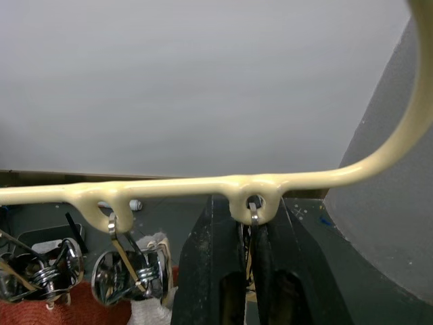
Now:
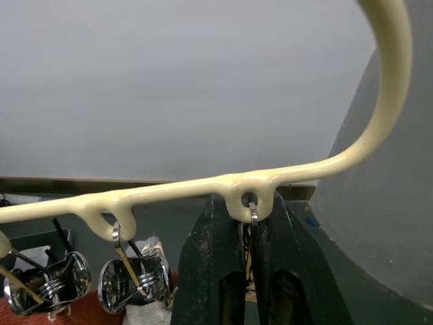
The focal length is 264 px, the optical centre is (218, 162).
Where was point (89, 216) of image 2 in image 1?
moved
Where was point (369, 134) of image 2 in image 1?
moved
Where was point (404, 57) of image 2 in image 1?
out of view
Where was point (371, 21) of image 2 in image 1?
on the gripper
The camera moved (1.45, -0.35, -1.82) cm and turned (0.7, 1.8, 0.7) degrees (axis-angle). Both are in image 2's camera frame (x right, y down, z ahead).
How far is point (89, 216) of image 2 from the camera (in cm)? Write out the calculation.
Match in image 1: it moved, so can't triangulate
Estimated depth ≈ 7.8 cm
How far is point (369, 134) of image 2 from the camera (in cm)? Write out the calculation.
Match in image 1: it moved, so can't triangulate
Estimated depth ≈ 6.8 cm
